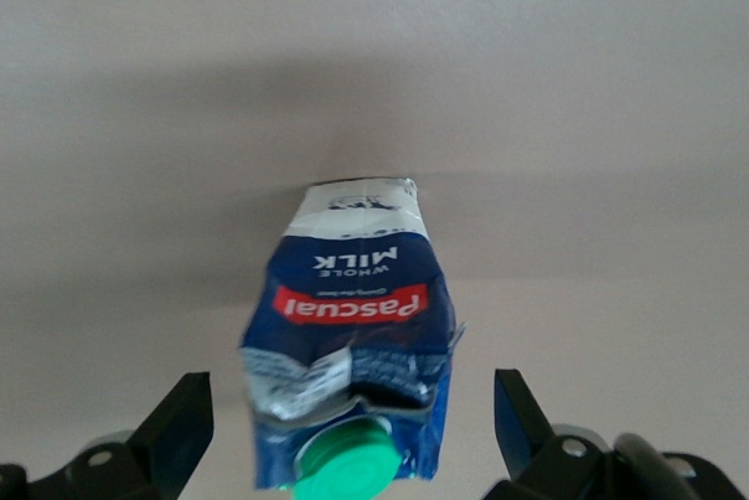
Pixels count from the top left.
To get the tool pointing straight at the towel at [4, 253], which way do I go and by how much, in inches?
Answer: The camera can't see the towel from here.
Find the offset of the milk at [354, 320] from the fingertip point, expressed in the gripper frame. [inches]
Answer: I'd say 0.0 in to the right, 0.9 in up and 0.2 in back.
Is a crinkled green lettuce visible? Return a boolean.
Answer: False
